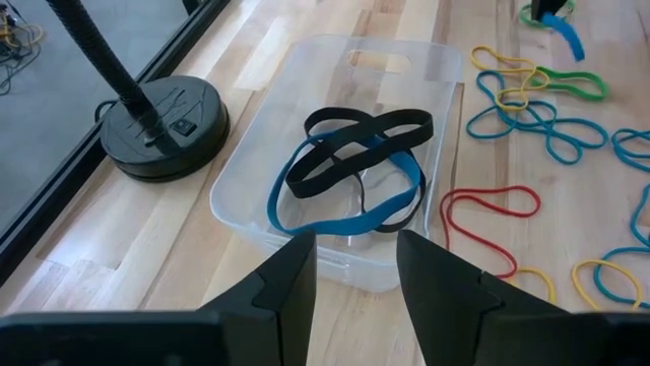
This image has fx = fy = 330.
Question: How far should the hand move laterally to line up with the black round-based stand at (164, 143)? Report lengths in mm.
Answer: 168 millimeters to the left

Question: What is the depth value of the black round-based stand at (164, 143)? Report lengths in mm.
Answer: 313 millimeters

